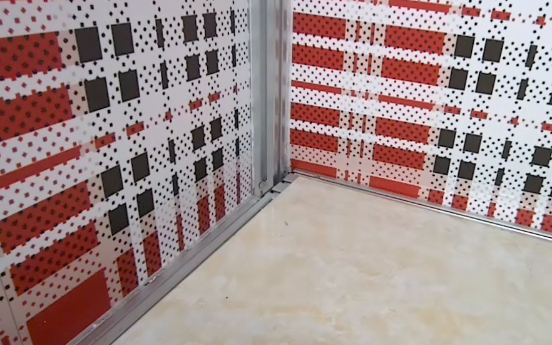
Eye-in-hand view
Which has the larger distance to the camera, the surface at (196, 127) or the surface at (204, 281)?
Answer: The surface at (196, 127).
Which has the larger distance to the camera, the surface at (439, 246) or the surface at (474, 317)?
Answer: The surface at (439, 246).
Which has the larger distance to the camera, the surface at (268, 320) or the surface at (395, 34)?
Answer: The surface at (395, 34).
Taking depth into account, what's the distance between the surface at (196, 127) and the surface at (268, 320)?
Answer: 21.5 centimetres.
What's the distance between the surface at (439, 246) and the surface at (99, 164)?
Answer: 31.5 centimetres.
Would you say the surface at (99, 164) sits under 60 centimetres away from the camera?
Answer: Yes.
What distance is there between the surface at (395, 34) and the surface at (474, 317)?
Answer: 30.3 centimetres.
